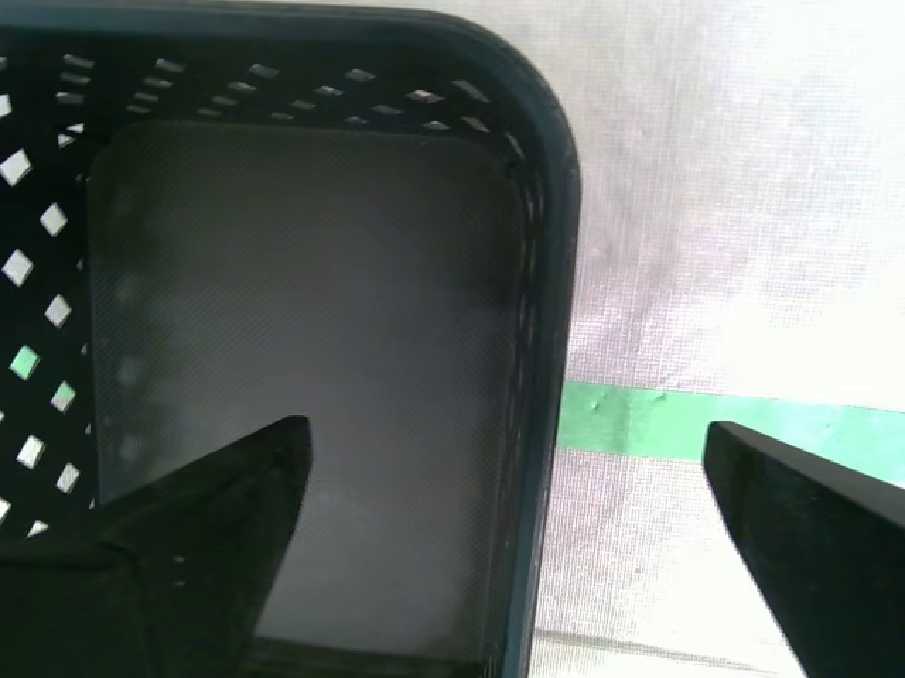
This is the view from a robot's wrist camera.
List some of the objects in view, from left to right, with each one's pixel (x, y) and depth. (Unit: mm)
black plastic basket: [221, 223], 148 mm
green tape strip: [593, 418], 150 mm

